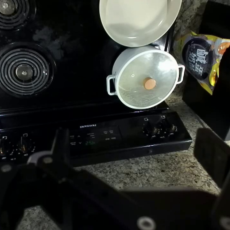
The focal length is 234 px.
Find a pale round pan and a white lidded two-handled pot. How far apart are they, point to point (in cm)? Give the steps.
Pale round pan: pixel (136, 18), depth ≈ 81.8 cm
White lidded two-handled pot: pixel (136, 91), depth ≈ 88.2 cm
Offset across the image ≈ 24.6 cm
Depth offset = 88.2 - 81.8 = 6.4 cm
Straight-line distance = sqrt(offset across the image^2 + depth offset^2) = sqrt(24.6^2 + 6.4^2) = 25.4 cm
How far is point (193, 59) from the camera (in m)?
0.89
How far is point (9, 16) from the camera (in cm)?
74.6
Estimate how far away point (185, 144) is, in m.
0.92
